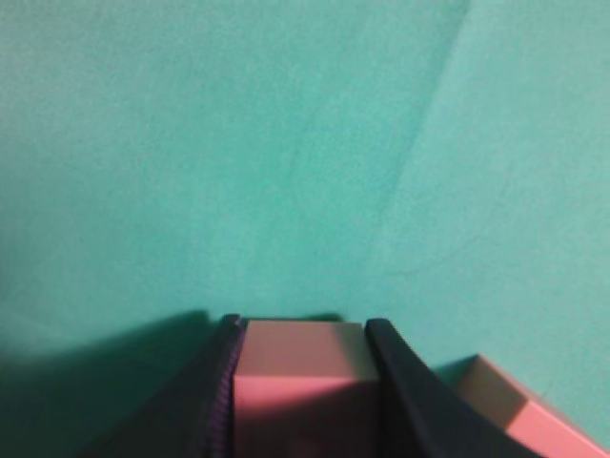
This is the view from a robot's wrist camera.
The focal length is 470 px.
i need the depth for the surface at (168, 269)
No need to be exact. 13 cm or so.
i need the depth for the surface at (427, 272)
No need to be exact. 14 cm or so.
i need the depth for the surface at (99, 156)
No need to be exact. 13 cm or so.
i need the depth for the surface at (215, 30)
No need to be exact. 13 cm or so.
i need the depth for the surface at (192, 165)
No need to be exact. 13 cm or so.
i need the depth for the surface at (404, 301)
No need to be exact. 14 cm or so.
